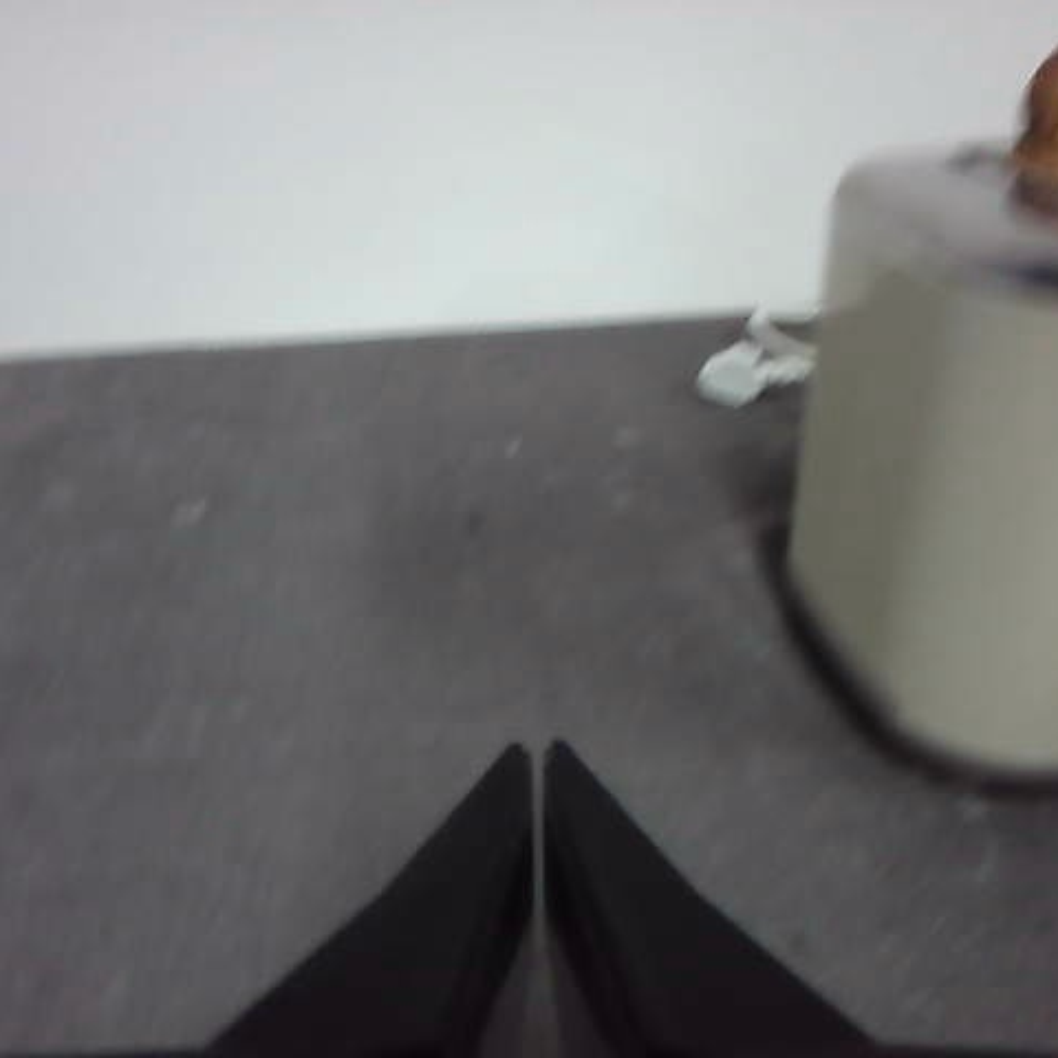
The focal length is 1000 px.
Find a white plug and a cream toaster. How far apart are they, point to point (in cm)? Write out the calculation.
White plug: pixel (743, 364), depth ≈ 60.7 cm
Cream toaster: pixel (1010, 552), depth ≈ 27.9 cm
Offset across the image ≈ 10.7 cm
Depth offset = 60.7 - 27.9 = 32.8 cm
Distance = √(offset across the image² + depth offset²) = √(10.7² + 32.8²) = 34.5 cm
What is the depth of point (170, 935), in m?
0.293
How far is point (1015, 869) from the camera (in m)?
0.308
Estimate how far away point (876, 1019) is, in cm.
26.7
